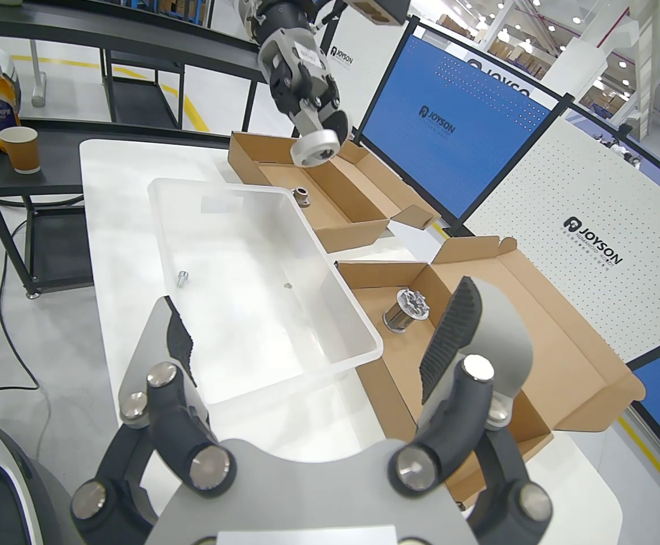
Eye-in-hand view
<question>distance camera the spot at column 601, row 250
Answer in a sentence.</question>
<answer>The spot at column 601, row 250 appears at a camera distance of 154.6 cm.</answer>
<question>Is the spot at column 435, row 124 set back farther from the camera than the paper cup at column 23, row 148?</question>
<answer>yes</answer>
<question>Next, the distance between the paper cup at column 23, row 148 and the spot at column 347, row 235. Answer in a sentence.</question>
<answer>The segment joining the paper cup at column 23, row 148 and the spot at column 347, row 235 has a length of 76.4 cm.</answer>
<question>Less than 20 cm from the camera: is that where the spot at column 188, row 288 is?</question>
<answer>no</answer>
